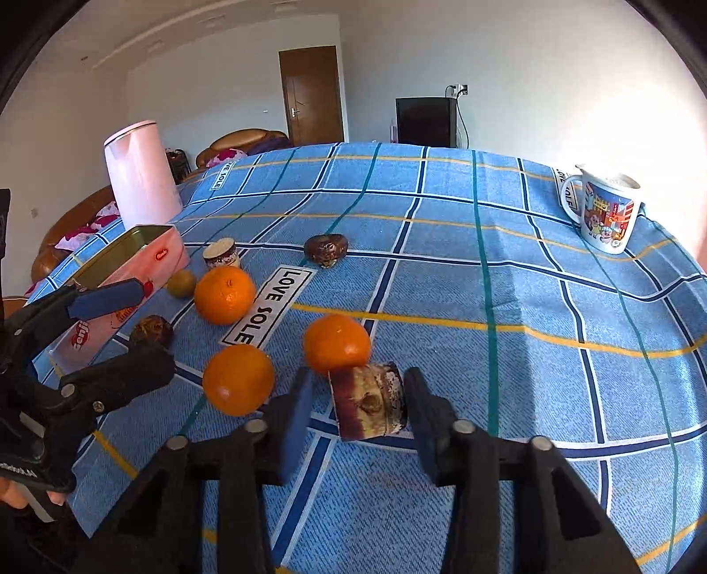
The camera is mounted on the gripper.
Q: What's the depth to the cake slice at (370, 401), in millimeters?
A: approximately 104 millimeters
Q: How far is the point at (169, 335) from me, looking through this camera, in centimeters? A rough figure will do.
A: approximately 17 centimeters
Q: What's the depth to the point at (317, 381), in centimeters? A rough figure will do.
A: approximately 15 centimeters
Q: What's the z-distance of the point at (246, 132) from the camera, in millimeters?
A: approximately 3047 millimeters
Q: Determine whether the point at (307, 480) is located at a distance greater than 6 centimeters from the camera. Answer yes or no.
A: yes
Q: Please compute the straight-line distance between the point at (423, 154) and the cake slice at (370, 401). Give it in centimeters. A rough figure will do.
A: approximately 39 centimeters
